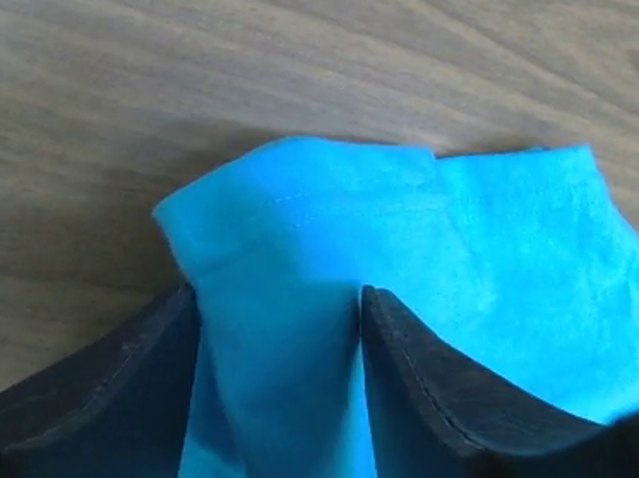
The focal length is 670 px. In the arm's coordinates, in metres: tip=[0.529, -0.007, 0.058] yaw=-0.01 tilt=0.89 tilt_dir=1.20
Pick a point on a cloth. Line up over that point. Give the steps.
Cloth: pixel (511, 252)
Spot straight below the gripper: (278, 300)
Offset right in the image: about 0.081 m
Offset up in the image: about 0.005 m
Image right, in the arm's axes = (cos(yaw), sin(yaw)) = (cos(-0.01), sin(-0.01)) = (1.000, -0.010)
Image up, in the arm's axes = (-sin(yaw), cos(yaw)) = (0.010, 1.000)
Move = offset right * image right + offset up * image up = 0.081 * (1.000, -0.010) + 0.005 * (0.010, 1.000) = (0.081, 0.004) m
Target = tip + move = (0.529, -0.007) + (0.081, 0.004) = (0.610, -0.003) m
Distance to move = sqrt(0.081^2 + 0.004^2) = 0.081 m
Lined up to begin with (within 0.02 m)? 0.081 >= 0.02, so no
